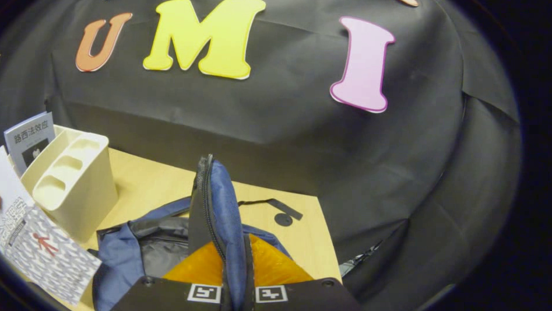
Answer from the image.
Query: How far does the schoolbag at (217, 206) lie from the point of view of this shot, in cm? Roughly is fine. Leave out the unit.
Result: 13
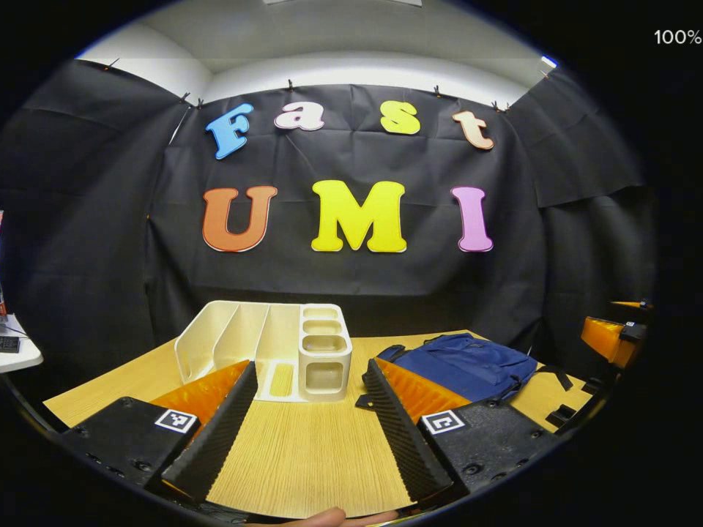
Query: How far does the white plastic bookshelf at (268, 348) lie from the point of view of this shot, in cm? Roughly is fine. Leave out the unit.
Result: 58
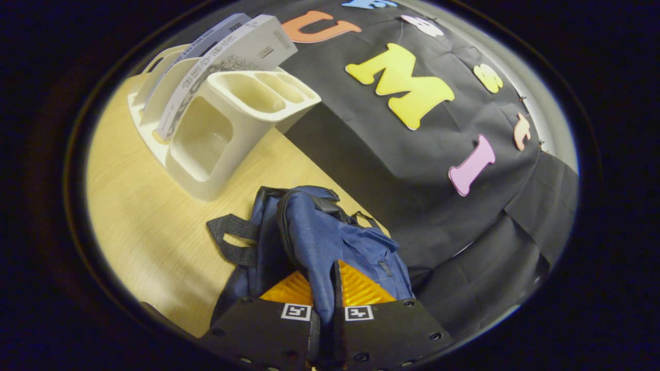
Query: How far does the blue schoolbag at (330, 237) lie from the point of view of this shot, in cm? Roughly is fine. Leave out the unit.
Result: 23
